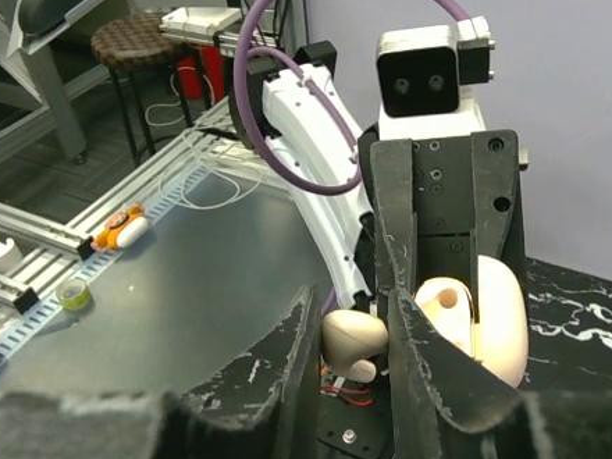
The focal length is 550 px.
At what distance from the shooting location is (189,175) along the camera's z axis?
0.94m

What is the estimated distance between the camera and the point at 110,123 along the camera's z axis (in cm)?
271.2

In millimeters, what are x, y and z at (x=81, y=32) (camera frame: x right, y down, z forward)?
(-1081, -954, 2737)

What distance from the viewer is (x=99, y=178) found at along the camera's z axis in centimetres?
238.0

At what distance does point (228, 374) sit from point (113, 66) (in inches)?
70.91

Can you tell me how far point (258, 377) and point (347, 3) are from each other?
2.277 feet

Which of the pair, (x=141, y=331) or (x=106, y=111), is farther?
(x=106, y=111)

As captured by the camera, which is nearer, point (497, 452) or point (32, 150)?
point (497, 452)

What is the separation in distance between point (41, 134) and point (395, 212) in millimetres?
2461

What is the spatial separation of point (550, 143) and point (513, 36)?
0.480 ft

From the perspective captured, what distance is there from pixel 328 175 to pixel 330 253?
10.1cm

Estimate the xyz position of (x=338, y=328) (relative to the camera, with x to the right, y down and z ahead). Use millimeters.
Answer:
(8, 23, 128)

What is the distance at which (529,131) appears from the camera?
0.67 meters

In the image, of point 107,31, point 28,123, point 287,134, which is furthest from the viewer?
point 28,123

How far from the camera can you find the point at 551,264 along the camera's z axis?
719 mm

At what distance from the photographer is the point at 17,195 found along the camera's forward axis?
2.34m

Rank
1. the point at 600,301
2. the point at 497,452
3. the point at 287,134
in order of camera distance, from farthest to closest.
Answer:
the point at 600,301, the point at 287,134, the point at 497,452

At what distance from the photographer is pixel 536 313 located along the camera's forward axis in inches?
26.06

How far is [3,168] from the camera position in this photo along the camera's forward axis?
2.50 m

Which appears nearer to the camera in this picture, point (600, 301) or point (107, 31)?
point (600, 301)

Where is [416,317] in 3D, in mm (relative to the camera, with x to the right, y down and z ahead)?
(23, 19, 113)

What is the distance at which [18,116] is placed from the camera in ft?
8.20

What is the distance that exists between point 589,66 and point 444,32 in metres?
0.41
